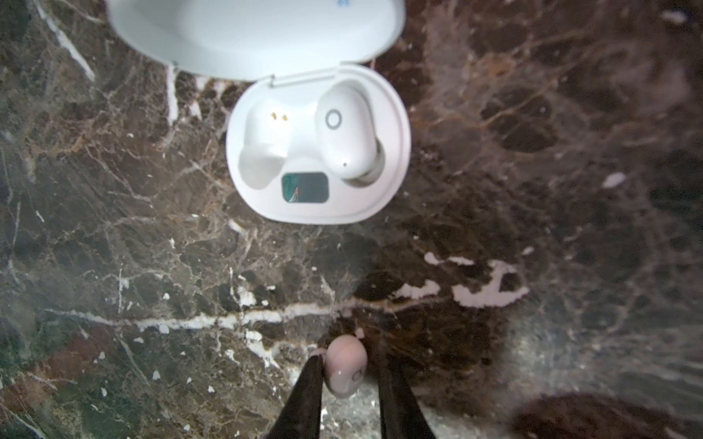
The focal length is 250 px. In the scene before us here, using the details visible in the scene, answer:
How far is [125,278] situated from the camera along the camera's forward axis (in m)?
0.144

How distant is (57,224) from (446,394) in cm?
24.0

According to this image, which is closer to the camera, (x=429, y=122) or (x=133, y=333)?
(x=429, y=122)

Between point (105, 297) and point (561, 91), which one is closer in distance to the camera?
point (561, 91)

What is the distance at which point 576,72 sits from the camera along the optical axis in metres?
0.062

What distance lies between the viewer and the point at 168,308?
13.5 centimetres

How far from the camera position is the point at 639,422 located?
7.2 centimetres

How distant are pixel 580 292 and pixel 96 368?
0.922 feet

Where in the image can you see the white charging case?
[319,152]

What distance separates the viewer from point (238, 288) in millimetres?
115

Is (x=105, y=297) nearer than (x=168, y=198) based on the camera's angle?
No

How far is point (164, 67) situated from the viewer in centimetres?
10.6

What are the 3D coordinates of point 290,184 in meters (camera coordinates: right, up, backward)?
(-0.018, 0.012, -0.075)

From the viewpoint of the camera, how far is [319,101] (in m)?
0.063

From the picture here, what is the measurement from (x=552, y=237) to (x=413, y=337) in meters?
0.053

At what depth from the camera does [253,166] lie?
7.9cm

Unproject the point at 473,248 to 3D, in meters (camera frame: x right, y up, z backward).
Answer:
(0.040, -0.006, -0.078)

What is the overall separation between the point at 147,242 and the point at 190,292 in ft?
0.116

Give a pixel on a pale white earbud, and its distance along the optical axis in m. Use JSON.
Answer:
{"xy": [344, 370], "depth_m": 0.091}
